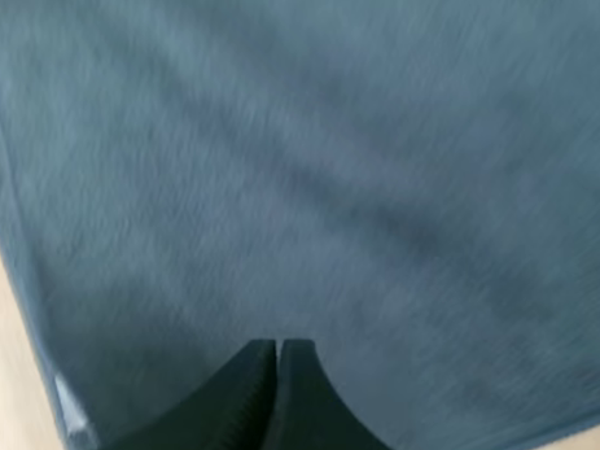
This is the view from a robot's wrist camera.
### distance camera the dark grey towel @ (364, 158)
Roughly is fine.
around 19 centimeters

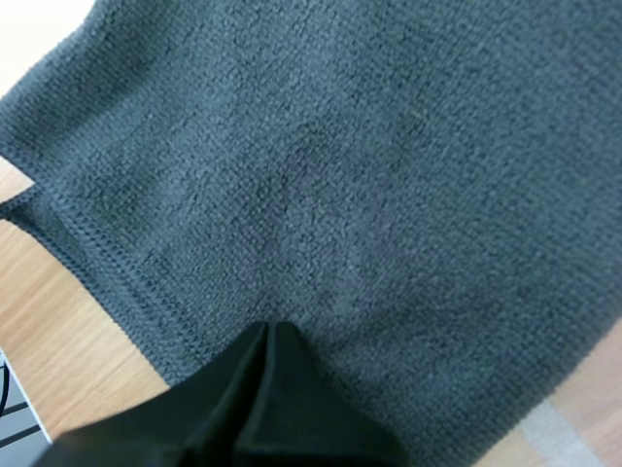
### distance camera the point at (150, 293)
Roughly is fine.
around 12 centimeters

